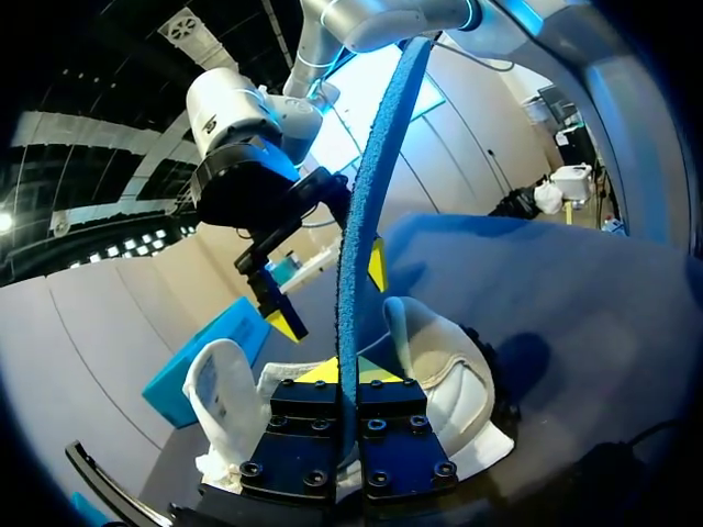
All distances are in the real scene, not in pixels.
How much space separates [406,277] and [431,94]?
1.432 meters

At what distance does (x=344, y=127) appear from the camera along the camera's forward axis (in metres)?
1.435

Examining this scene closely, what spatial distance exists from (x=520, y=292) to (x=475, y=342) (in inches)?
3.09

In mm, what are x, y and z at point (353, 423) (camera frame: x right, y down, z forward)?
(1, 61, 78)

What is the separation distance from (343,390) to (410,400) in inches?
1.03

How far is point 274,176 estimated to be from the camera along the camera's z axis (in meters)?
0.161

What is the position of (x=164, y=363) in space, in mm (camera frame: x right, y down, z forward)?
(-1458, 747, 1279)

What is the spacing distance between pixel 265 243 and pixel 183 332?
2.201m

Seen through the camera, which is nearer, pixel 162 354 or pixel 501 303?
pixel 501 303

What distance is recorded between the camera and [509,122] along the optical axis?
1656 millimetres

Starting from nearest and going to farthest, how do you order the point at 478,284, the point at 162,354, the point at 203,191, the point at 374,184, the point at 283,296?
the point at 374,184 → the point at 203,191 → the point at 283,296 → the point at 478,284 → the point at 162,354

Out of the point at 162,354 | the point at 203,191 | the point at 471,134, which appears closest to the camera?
the point at 203,191

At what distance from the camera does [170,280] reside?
6.284 feet

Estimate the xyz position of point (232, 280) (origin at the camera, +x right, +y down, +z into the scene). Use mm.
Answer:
(-1453, 142, 2625)

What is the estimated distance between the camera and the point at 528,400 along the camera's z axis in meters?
0.109

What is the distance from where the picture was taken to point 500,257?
0.916 feet

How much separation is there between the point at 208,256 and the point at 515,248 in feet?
9.874

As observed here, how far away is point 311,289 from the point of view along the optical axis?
2.773 ft

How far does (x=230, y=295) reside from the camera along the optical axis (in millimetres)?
2520

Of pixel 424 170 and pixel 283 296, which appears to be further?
pixel 424 170

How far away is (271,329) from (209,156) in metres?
0.640

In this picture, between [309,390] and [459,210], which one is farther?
[459,210]

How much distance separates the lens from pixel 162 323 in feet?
4.999
